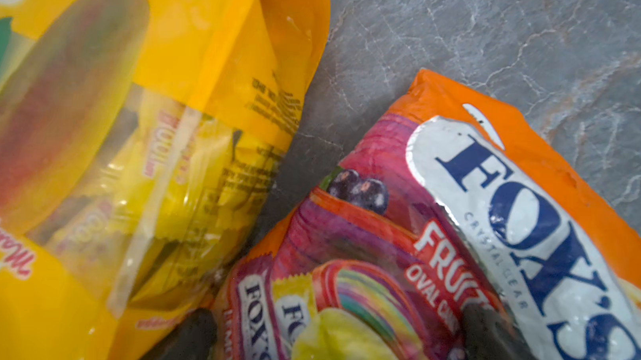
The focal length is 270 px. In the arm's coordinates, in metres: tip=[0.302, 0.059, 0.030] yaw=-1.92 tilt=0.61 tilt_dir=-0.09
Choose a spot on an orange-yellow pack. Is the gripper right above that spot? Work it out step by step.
Orange-yellow pack: at (133, 58)
Going straight down, the gripper lands at: (332, 323)
Offset right in the picture ≈ -0.046 m
Offset up in the picture ≈ 0.075 m
Picture right, in the arm's axes = (cos(yaw), sin(yaw)) = (cos(-1.92), sin(-1.92)) = (-0.342, -0.940)
Picture up, in the arm's axes = (-sin(yaw), cos(yaw)) = (0.940, -0.342)
Move = offset right × picture right + offset up × picture up = -0.046 × (-0.342, -0.940) + 0.075 × (0.940, -0.342) = (0.086, 0.018) m
Target = tip + move = (0.302, 0.059) + (0.086, 0.018) = (0.388, 0.077) m
Distance to move = √(0.086² + 0.018²) = 0.088 m
Lined up (within 0.02 m)? 0.088 ≥ 0.02, so no
